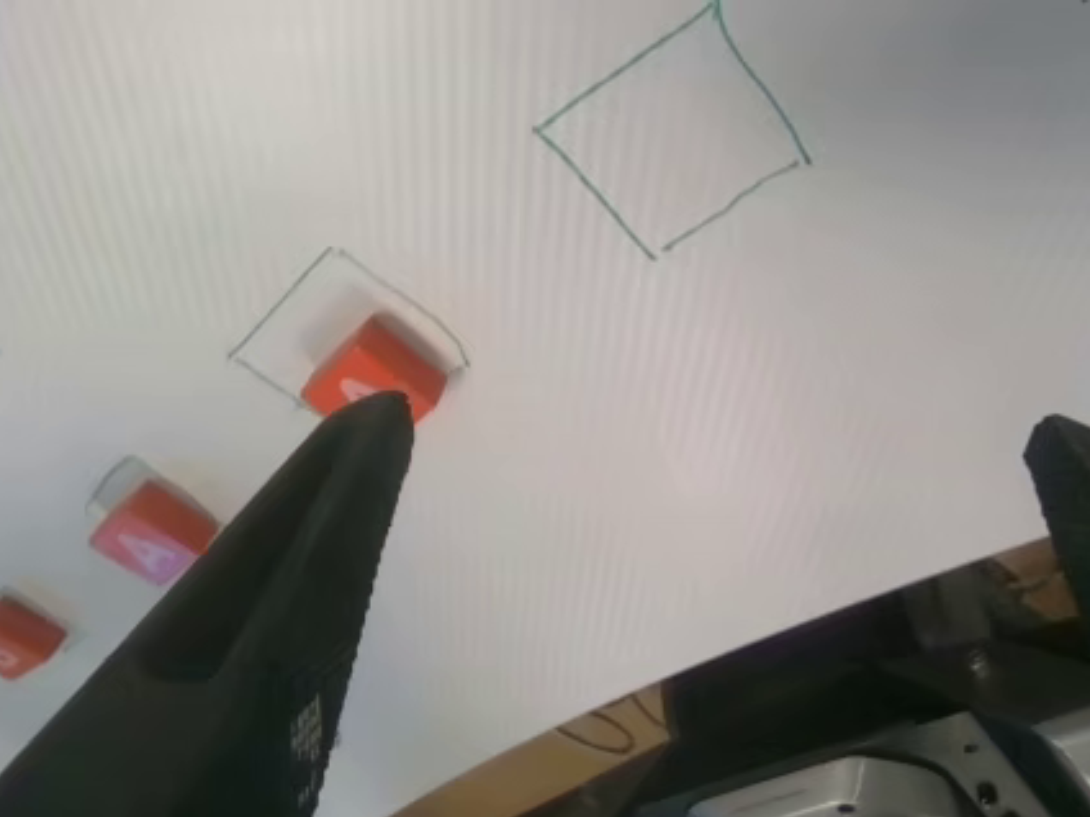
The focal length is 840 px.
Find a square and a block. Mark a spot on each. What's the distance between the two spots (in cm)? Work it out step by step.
Square: at (674, 140), depth: about 20.6 cm
Block: at (11, 638), depth: about 34.1 cm
Difference across the image: about 31.0 cm
Depth difference = 34.1 - 20.6 = 13.5 cm
Straight-line distance = sqrt(difference across the image^2 + depth difference^2) = sqrt(31.0^2 + 13.5^2) = 33.8 cm
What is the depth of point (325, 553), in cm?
9.4
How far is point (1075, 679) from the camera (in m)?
0.329
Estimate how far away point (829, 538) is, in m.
0.293
